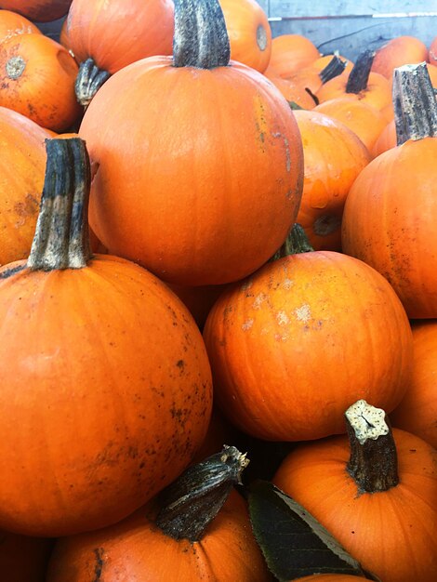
Question: Depth of the pumpkin at (306, 344) from the viewer (centimeters)?
Answer: 70.2 centimetres.

Question: Depth of the orange pumpkin at (173, 536) from the viewer (centimeters)?
Answer: 64.3 centimetres.

Question: Depth of the green leaf from the viewer (centimeters)?
Answer: 63.6 centimetres.

Question: Depth of the pumpkin stem at (63, 208) from the viewer (centimeters)?
Answer: 61.8 centimetres.

Question: Depth of point (412, 497) from the viewer (centimeters)?
Answer: 67.3 centimetres.

